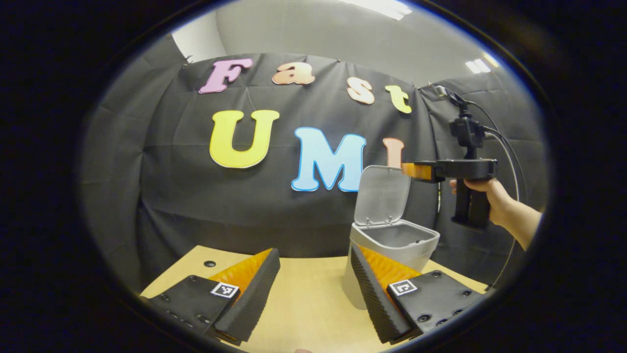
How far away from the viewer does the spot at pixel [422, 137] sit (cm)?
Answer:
99.0 centimetres
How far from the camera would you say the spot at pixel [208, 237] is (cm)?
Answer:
65.0 centimetres
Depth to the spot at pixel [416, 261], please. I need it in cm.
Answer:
28.4 centimetres
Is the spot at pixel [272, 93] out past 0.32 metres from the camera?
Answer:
yep
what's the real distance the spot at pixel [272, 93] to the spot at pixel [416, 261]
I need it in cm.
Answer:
104.5 centimetres
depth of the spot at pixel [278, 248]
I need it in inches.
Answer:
28.5 inches
